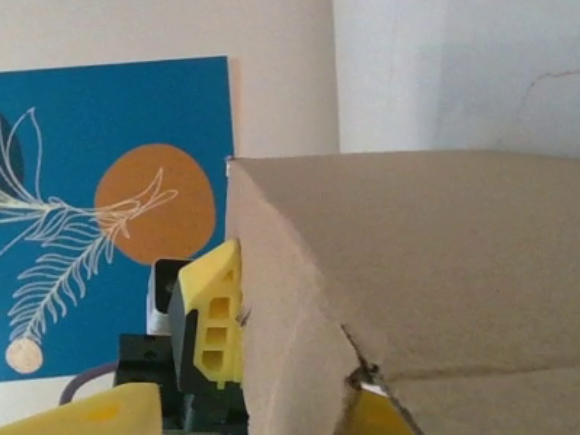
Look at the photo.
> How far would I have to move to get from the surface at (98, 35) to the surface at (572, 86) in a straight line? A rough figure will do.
Roughly 59 centimetres
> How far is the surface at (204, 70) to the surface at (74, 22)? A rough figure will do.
Roughly 17 centimetres
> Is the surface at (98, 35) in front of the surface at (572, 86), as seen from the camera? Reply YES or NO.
NO
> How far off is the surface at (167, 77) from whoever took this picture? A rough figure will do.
Roughly 72 centimetres
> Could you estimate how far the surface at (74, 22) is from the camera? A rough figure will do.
Roughly 70 centimetres
